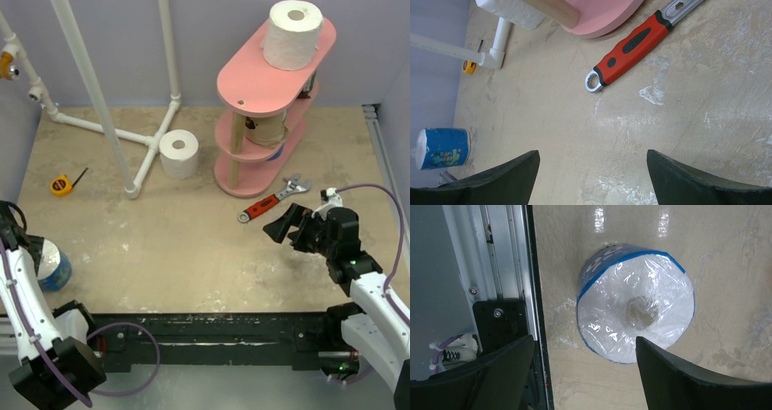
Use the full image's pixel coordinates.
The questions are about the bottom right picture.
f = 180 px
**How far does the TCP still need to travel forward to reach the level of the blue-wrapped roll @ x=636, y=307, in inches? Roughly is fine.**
~1 in.

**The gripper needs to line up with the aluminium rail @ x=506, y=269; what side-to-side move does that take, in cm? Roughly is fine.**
11 cm to the left.

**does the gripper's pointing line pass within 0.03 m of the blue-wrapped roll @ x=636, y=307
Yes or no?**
No.

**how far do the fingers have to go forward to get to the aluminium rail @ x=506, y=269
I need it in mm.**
~119 mm.

